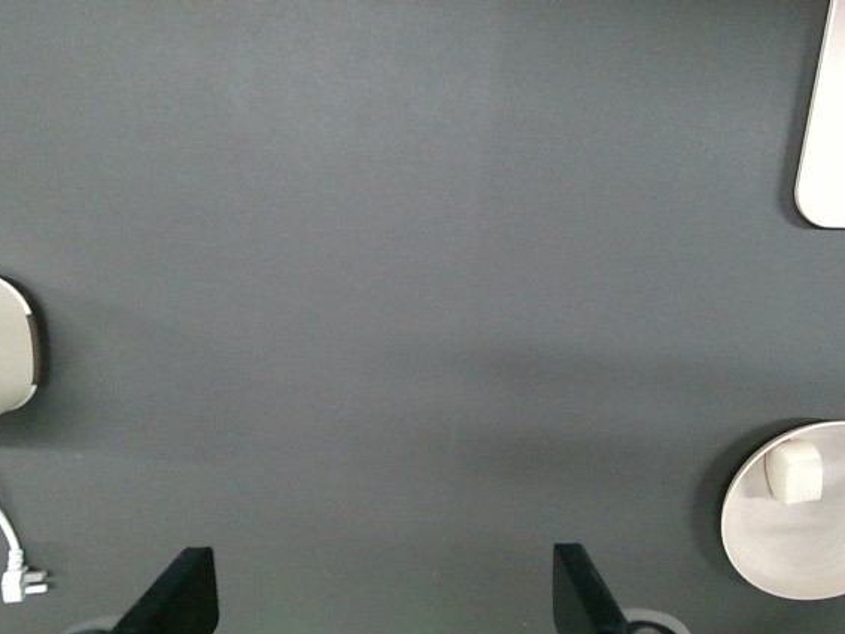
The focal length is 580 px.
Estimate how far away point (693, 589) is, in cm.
62.4
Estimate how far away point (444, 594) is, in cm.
63.0
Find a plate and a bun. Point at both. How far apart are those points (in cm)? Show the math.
Plate: at (821, 545), depth ≈ 60.2 cm
Bun: at (795, 475), depth ≈ 56.7 cm
Offset in the image plane ≈ 9.5 cm
Depth offset = 60.2 - 56.7 = 3.5 cm
Straight-line distance = √(offset in the image plane² + depth offset²) = √(9.5² + 3.5²) = 10.1 cm
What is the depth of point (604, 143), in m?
0.495
